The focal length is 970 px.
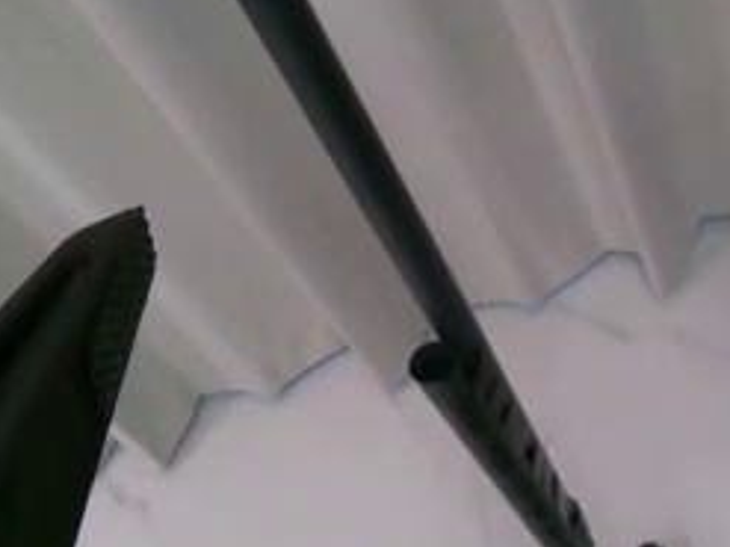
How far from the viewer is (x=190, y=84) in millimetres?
1036

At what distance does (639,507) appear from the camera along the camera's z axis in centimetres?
113.3

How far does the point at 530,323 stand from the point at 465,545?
335 millimetres

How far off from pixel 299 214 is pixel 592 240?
42.1 centimetres

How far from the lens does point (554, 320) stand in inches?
53.13

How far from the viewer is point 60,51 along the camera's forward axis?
1.02 metres

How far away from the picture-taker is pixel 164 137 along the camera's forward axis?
1.13m

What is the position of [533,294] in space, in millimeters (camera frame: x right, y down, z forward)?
(244, 30, 1344)

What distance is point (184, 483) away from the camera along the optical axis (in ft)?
4.74

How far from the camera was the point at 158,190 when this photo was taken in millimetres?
1178

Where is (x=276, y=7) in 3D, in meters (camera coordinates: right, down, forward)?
(-0.029, -0.090, 0.326)

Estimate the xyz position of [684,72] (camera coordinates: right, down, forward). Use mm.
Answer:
(385, -241, 1113)

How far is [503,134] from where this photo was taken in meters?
1.16

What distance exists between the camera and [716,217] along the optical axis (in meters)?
1.30

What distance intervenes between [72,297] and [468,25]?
92.8 centimetres

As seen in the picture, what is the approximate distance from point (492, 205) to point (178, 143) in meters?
0.39
